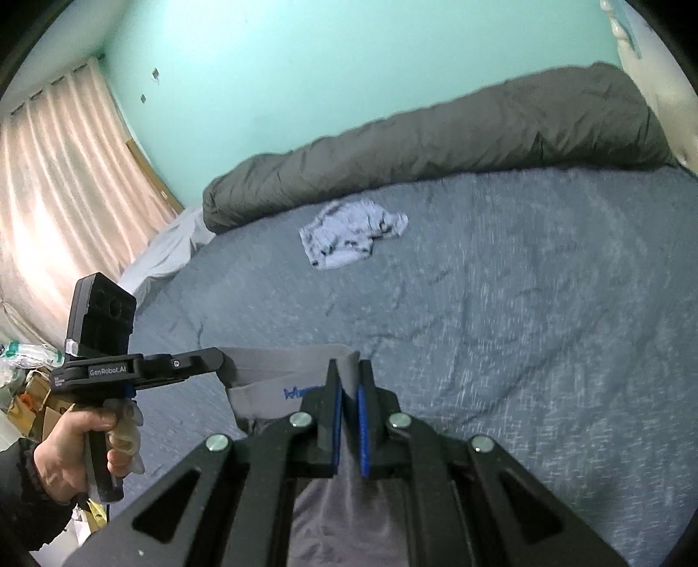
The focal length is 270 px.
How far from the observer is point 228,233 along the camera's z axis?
1098 mm

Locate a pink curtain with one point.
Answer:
(56,174)

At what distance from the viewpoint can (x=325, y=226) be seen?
677mm

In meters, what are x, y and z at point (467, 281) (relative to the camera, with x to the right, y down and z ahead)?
(0.171, -0.027, 0.364)

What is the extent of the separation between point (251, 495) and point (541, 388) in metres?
0.281

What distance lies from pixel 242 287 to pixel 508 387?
2.045 feet

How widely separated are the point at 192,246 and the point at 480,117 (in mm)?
1288

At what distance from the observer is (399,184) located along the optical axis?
2.204 ft

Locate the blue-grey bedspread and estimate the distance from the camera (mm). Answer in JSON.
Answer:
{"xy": [523, 327], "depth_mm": 273}

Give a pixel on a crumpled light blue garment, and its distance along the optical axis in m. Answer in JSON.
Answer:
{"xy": [354, 236], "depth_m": 0.580}

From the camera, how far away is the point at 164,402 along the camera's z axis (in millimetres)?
455

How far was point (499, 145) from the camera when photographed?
1.564 feet

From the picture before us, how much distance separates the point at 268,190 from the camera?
0.888 m

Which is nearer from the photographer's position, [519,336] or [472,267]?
[519,336]

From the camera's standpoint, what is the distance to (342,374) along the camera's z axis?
105 millimetres

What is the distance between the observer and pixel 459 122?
1.698 ft

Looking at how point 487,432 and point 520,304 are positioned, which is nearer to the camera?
point 487,432

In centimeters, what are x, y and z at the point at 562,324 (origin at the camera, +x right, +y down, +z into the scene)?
(25.4, 2.8, 24.4)

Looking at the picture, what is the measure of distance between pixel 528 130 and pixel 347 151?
0.511m

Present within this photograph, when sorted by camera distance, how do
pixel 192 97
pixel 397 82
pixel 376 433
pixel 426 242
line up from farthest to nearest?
1. pixel 192 97
2. pixel 397 82
3. pixel 426 242
4. pixel 376 433

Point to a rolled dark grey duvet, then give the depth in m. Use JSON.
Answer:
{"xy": [436, 135], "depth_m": 0.560}
